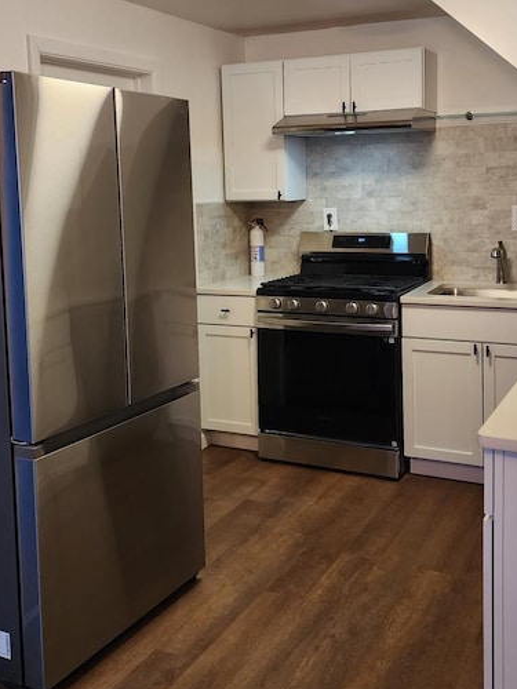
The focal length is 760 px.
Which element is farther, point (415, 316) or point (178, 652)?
point (415, 316)

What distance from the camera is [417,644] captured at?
251 centimetres

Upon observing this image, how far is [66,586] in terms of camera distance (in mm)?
2347

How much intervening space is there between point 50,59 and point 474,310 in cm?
219

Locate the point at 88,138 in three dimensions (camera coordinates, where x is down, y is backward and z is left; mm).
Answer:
(-607, -2209, 499)

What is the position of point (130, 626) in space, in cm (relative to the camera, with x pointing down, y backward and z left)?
(91, -265, 42)

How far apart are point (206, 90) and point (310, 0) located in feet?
2.85

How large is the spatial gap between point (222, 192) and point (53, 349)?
2.45 meters

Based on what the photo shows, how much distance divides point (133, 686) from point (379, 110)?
2833 millimetres

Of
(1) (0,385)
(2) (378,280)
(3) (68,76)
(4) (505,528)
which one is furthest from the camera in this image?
(2) (378,280)

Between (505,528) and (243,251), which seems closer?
(505,528)

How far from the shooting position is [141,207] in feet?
8.01

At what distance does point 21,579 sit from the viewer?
2291 mm

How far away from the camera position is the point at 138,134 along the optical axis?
2.40m

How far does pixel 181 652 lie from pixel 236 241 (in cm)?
260

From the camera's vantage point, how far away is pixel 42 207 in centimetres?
210

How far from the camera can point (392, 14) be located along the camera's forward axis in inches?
154

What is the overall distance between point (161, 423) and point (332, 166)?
2314mm

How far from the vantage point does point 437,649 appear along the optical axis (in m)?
2.48

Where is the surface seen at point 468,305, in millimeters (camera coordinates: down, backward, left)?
(-184, -3500, -966)

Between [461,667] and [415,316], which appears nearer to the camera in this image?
[461,667]

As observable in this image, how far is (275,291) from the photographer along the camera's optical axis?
3.91 meters

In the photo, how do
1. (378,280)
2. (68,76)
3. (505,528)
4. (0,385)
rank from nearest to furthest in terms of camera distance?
1. (505,528)
2. (0,385)
3. (68,76)
4. (378,280)
